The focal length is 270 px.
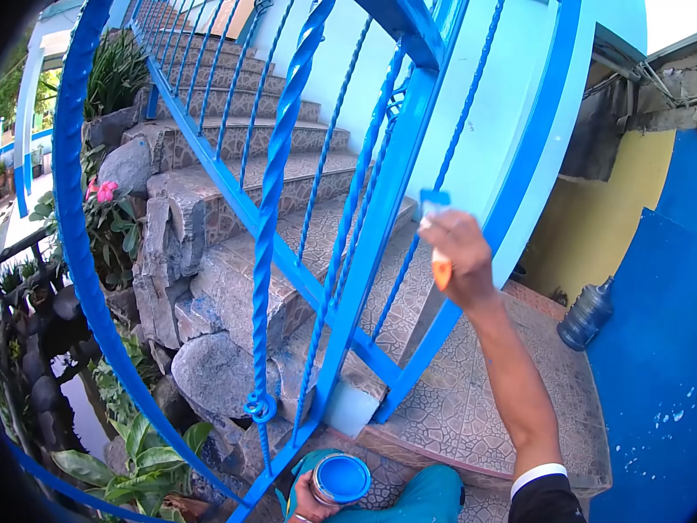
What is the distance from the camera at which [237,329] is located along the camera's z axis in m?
0.64

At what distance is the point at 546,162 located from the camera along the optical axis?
120.8 centimetres

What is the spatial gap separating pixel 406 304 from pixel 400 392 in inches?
16.78

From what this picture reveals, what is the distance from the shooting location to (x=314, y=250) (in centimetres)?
86.0

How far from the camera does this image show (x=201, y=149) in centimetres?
64.2

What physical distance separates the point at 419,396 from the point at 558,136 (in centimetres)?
163.2

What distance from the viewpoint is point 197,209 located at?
62.8 centimetres

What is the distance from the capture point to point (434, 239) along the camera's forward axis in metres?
0.33

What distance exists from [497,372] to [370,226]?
293 mm

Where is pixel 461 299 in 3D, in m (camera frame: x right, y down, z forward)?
(0.145, 0.050, 0.322)

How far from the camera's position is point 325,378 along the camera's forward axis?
1.991ft

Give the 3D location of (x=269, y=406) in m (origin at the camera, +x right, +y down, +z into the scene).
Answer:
(-0.109, 0.193, 0.309)

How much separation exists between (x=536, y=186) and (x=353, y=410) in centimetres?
154.3

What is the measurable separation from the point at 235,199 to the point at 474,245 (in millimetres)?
569

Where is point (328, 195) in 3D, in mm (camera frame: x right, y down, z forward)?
(-100, -317, 1271)

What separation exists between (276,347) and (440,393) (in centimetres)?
59.9

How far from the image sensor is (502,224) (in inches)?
14.99

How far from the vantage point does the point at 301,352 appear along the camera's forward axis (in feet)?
2.28
